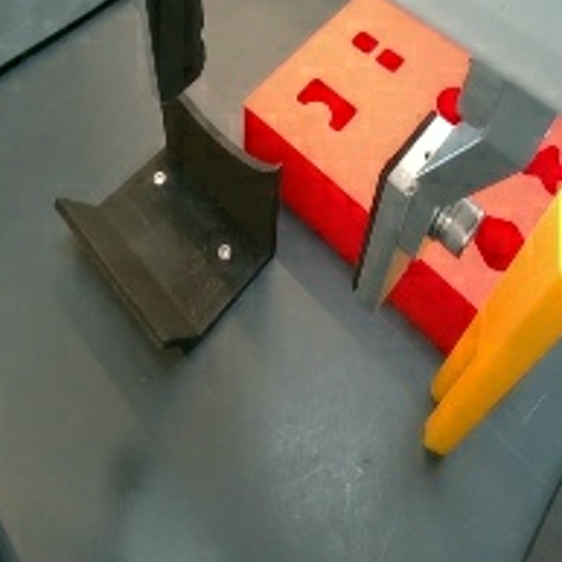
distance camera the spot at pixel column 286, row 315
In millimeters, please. 325 millimeters
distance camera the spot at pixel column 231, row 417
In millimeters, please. 293 millimeters
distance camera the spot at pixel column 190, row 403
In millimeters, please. 294 millimeters
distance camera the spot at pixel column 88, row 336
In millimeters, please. 307 millimeters
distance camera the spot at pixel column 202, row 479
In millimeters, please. 276 millimeters
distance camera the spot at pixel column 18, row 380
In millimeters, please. 291 millimeters
